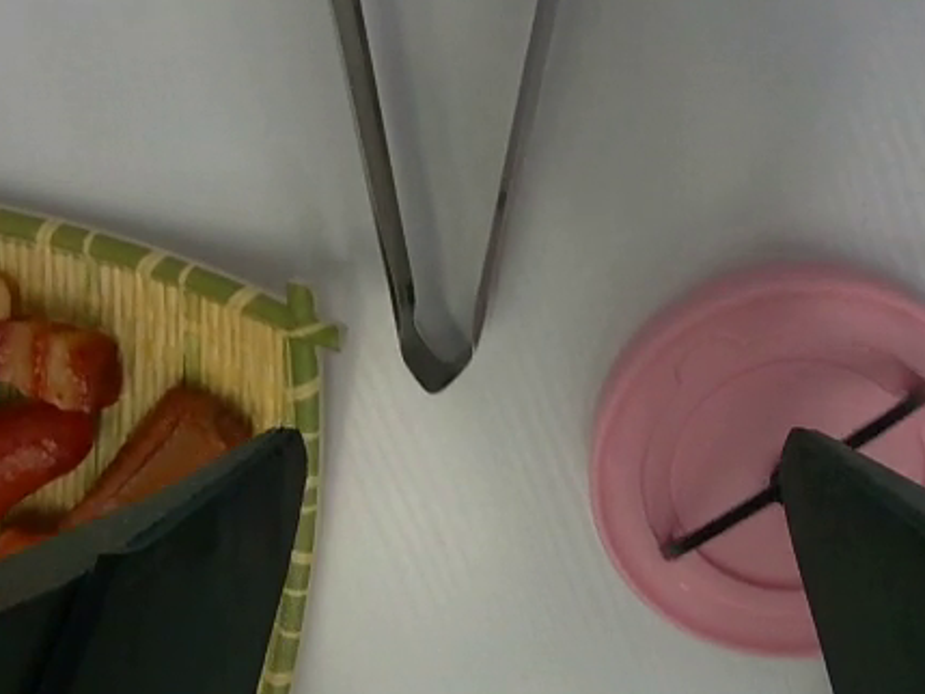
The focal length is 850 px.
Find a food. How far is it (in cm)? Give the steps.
Location: (59, 363)
Edge pixels: (46, 400), (63, 324)
Size in the image = √((63 − 46)² + (400 − 324)²) = 78 px
True size ≈ 2.3 cm
Depth = focal length × true size ÷ size in the image = 850 × 2.3 ÷ 78 = 25.1 cm
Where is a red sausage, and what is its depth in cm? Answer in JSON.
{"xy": [20, 447], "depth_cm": 25.3}
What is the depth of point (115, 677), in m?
0.086
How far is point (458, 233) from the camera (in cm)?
24.8
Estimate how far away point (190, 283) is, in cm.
24.5
